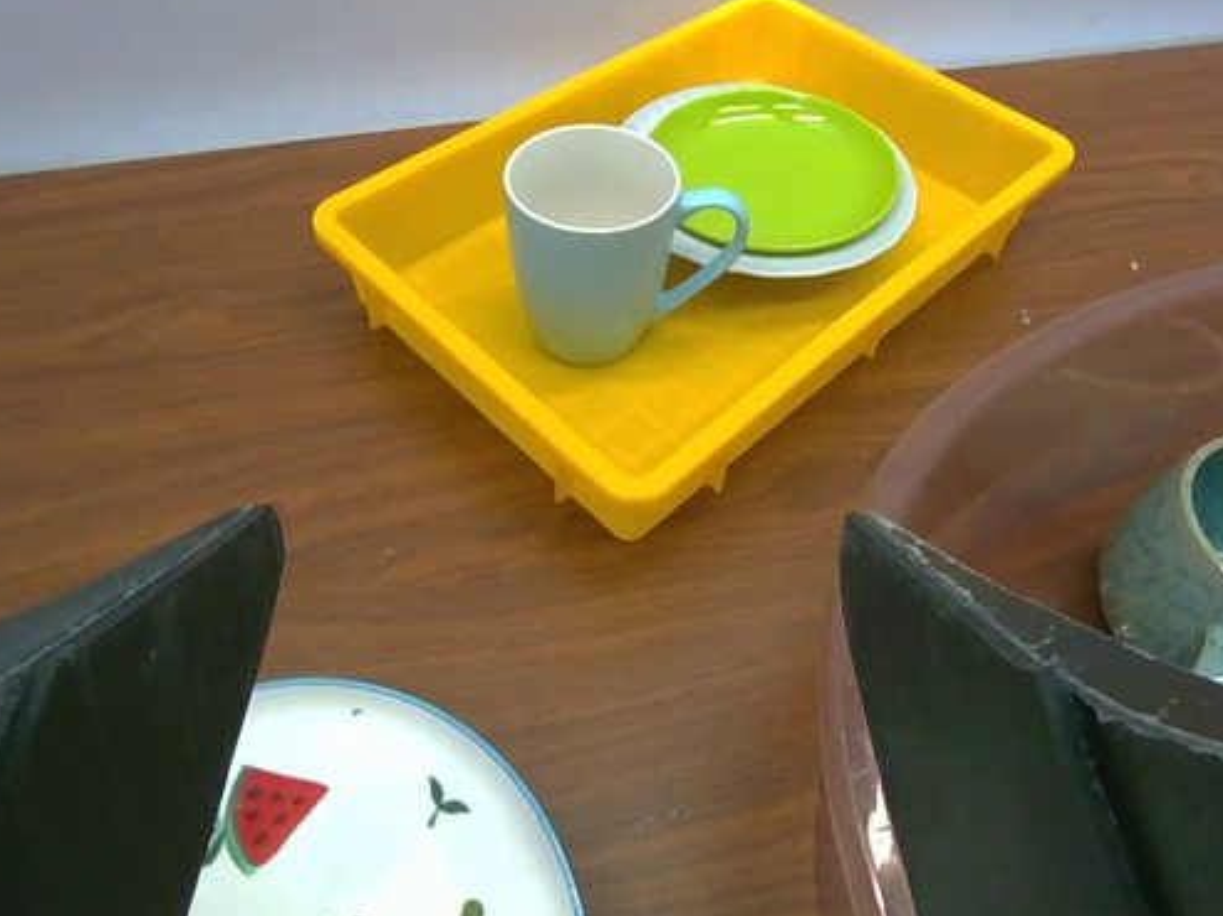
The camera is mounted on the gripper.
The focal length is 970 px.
Prompt: Would a gripper nudging the lime-green plate seen at 818,177 straight to the image's closest side edge push it left or right?
[1] right [2] left
Response: 1

Prompt: Want the lime-green plate seen at 818,177 farther from the image centre? Push it from which side, left or right?
[1] right [2] left
Response: 2

Prompt: If this photo were flipped vertically, which side would the white plate seen at 404,845 be on, left or right?
[1] left [2] right
Response: 1

Prompt: Is the white plate seen at 404,845 closer to the image's left edge than to its right edge?
[1] no [2] yes
Response: 2

